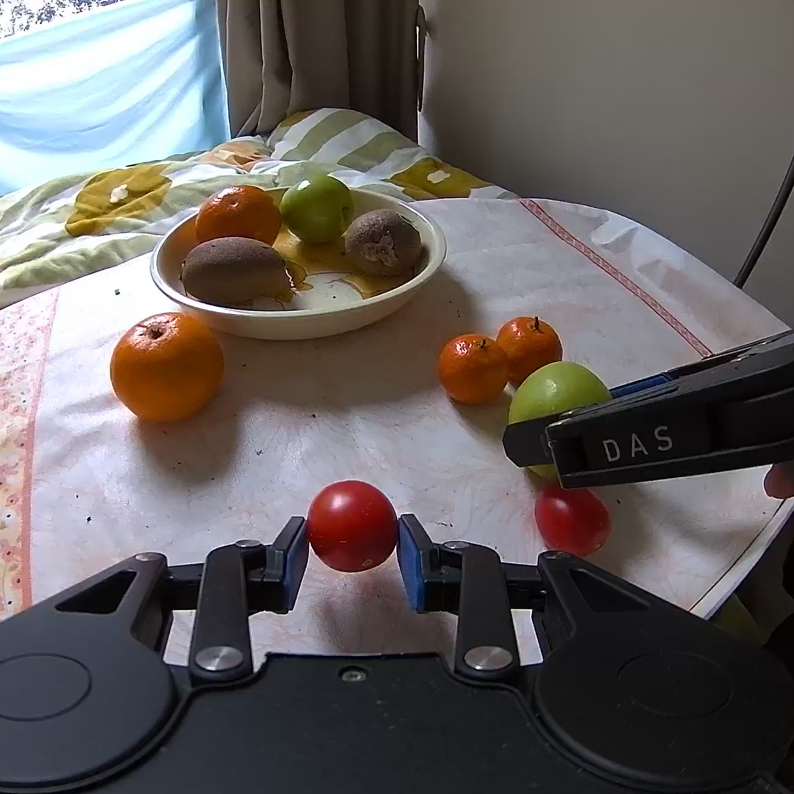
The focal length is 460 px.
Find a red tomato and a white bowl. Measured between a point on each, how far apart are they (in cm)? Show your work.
Red tomato: at (352, 526), depth ≈ 13.8 cm
White bowl: at (410, 287), depth ≈ 24.5 cm
Difference in the image plane ≈ 11.2 cm
Depth difference = 24.5 - 13.8 = 10.7 cm
Straight-line distance = √(difference in the image plane² + depth difference²) = √(11.2² + 10.7²) = 15.5 cm
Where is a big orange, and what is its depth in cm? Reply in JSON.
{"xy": [166, 367], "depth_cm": 19.9}
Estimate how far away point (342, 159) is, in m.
0.98
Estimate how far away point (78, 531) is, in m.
0.18
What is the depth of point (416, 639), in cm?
15.6
